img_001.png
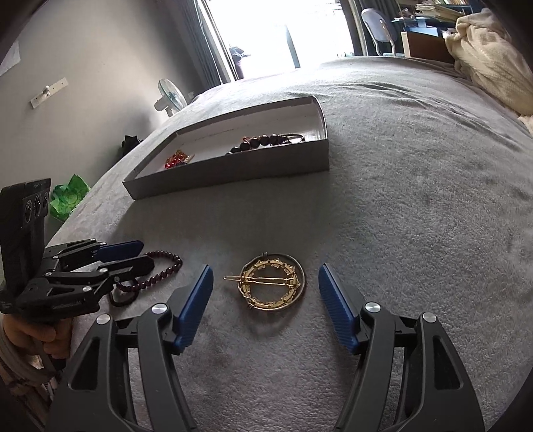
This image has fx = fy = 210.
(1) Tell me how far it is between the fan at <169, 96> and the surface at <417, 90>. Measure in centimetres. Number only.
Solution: 185.8
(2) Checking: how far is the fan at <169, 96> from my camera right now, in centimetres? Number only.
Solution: 148.0
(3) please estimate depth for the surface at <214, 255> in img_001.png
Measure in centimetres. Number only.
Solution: 16.1
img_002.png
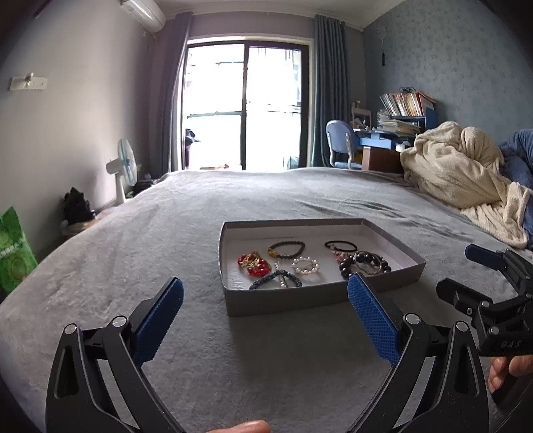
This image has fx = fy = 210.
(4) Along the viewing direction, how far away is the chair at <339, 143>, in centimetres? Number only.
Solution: 150.0
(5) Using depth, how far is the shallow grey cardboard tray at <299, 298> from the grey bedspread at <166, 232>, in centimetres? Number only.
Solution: 29.8
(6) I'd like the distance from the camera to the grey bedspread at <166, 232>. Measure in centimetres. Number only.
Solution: 37.6
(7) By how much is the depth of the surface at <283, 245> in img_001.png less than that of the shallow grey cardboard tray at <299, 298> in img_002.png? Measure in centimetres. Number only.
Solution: 5.1
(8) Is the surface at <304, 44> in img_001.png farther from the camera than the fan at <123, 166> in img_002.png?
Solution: Yes.
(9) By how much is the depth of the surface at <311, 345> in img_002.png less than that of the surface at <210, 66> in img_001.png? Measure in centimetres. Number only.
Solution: 178.8
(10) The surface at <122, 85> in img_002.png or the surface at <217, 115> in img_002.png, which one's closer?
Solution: surface at <122, 85> in img_002.png
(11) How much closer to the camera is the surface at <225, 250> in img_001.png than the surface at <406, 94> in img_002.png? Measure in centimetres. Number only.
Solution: 113.3
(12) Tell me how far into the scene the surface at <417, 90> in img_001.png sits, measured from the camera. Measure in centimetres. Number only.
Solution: 33.9
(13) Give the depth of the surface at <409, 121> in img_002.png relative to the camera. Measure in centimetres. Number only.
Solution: 138.6
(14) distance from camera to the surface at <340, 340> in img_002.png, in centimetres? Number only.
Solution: 16.7
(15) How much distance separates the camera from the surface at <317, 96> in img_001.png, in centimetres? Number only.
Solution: 39.7
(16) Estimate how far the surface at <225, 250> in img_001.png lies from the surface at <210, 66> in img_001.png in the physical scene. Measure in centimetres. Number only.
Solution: 267.5
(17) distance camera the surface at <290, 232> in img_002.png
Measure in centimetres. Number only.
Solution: 38.7
